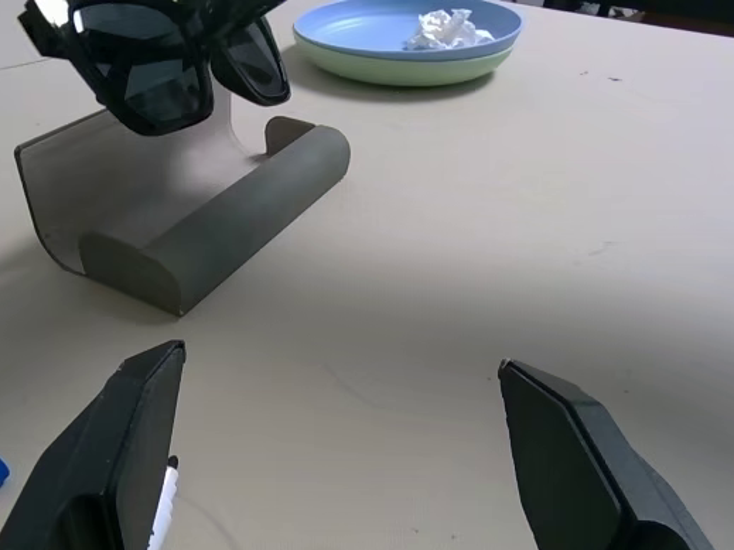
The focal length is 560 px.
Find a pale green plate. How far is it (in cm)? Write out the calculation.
Location: (406, 71)
Edge pixels: (307, 57), (493, 69)
Span in pixels = sqrt((493 - 307)^2 + (69 - 57)^2) = 186 px
True span ≈ 15.1 cm
Distance = focal length * true span / span in pixels = 560 * 15.1 / 186 = 45.5 cm
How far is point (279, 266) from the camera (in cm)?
26.9
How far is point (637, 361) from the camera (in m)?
0.226
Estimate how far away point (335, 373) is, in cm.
22.0
